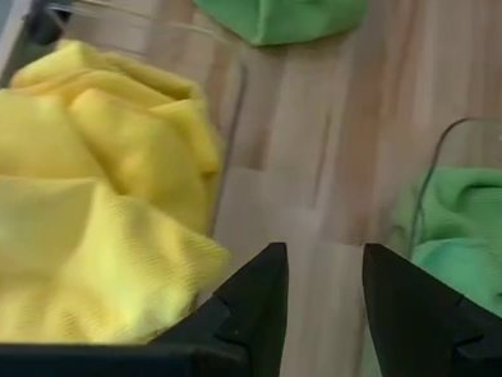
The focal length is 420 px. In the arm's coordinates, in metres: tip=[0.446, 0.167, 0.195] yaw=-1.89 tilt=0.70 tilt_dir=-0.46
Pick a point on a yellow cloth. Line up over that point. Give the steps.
Yellow cloth: at (47, 196)
Where the gripper would land: (277, 313)
Error right in the image: about -0.113 m
Error up in the image: about 0.044 m
Image right, in the arm's axes = (cos(yaw), sin(yaw)) = (cos(-1.89), sin(-1.89)) = (-0.314, -0.949)
Image up, in the arm's axes = (-sin(yaw), cos(yaw)) = (0.949, -0.314)
Move = error right * image right + error up * image up = -0.113 * (-0.314, -0.949) + 0.044 * (0.949, -0.314) = (0.077, 0.093) m
Target = tip + move = (0.446, 0.167) + (0.077, 0.093) = (0.523, 0.260) m
Distance to move = sqrt(0.077^2 + 0.093^2) = 0.121 m
Lined up already (within 0.02 m)? 0.121 >= 0.02, so no
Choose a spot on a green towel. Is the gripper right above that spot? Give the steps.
Green towel: at (285, 1)
Where the gripper would land: (277, 313)
Error right in the image: about 0.001 m
Error up in the image: about 0.237 m
Image right, in the arm's axes = (cos(yaw), sin(yaw)) = (cos(-1.89), sin(-1.89)) = (-0.314, -0.949)
Image up, in the arm's axes = (-sin(yaw), cos(yaw)) = (0.949, -0.314)
Move = error right * image right + error up * image up = 0.001 * (-0.314, -0.949) + 0.237 * (0.949, -0.314) = (0.225, -0.075) m
Target = tip + move = (0.446, 0.167) + (0.225, -0.075) = (0.671, 0.092) m
Distance to move = sqrt(0.225^2 + (-0.075)^2) = 0.237 m
Lined up (within 0.02 m)? 0.237 >= 0.02, so no
